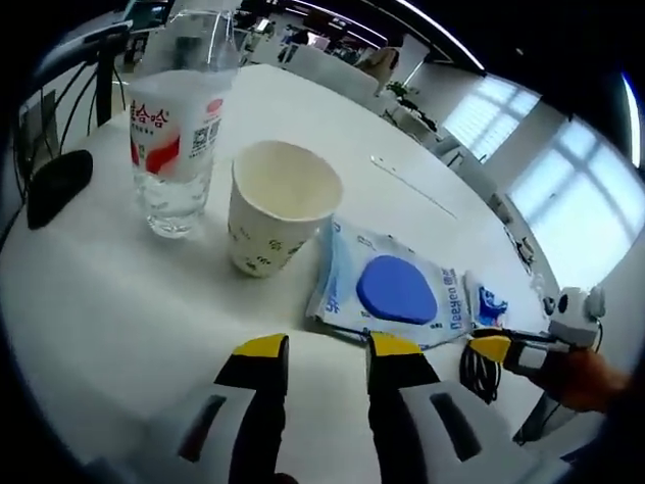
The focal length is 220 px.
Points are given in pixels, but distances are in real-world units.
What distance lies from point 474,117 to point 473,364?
4.407 m

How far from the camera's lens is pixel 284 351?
0.091 m

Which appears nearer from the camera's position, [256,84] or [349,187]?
[349,187]

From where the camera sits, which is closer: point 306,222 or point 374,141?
point 306,222

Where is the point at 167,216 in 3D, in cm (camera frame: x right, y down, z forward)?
(-10.4, -1.7, 11.8)

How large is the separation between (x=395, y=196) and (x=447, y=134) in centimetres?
430.9

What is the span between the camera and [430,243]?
0.322m

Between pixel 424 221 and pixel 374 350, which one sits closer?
pixel 374 350

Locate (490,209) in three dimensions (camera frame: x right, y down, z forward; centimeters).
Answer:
(113.7, -21.9, 113.0)

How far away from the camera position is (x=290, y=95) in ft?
1.542

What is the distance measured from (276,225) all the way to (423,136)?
11.383ft

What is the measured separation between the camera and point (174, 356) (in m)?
0.094

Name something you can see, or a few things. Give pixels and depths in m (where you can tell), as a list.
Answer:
- empty paper cup [276,206]
- clear water bottle [179,131]
- coiled black cable [484,373]
- blue tissue pack [490,304]: 0.271 m
- white table [107,304]

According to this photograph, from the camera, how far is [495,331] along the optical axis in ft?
0.587

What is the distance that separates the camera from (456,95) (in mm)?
3212

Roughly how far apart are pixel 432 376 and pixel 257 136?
1.052 feet

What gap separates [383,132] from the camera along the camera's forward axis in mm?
651

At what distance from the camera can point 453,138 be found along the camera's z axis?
6.574 feet
